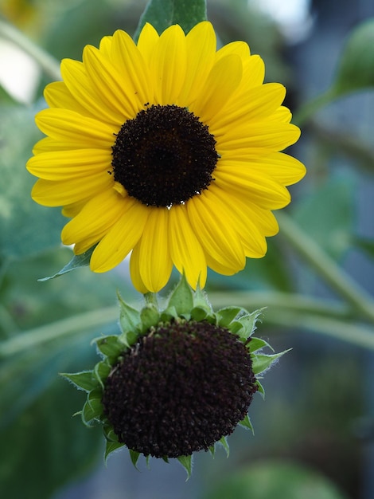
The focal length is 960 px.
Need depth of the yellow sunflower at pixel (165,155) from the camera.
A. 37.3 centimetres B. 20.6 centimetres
A
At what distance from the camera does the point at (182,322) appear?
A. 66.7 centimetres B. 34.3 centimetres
B
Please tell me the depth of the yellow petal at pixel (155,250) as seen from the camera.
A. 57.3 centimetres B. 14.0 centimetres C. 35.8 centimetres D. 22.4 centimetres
C
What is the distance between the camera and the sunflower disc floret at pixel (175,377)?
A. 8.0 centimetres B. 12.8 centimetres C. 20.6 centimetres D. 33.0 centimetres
D
